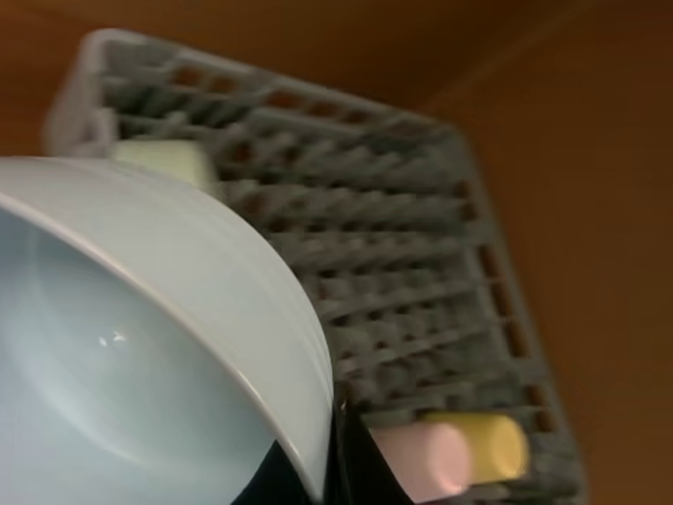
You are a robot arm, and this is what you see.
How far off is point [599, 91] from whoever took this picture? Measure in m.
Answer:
0.56 m.
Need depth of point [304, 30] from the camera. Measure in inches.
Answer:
Estimated at 20 in.
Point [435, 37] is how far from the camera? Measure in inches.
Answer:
It's roughly 23 in from the lens.
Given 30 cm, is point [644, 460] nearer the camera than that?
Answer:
no
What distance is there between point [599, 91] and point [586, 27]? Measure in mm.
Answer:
Roughly 86 mm in a straight line.
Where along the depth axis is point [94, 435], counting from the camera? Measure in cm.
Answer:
12 cm from the camera.
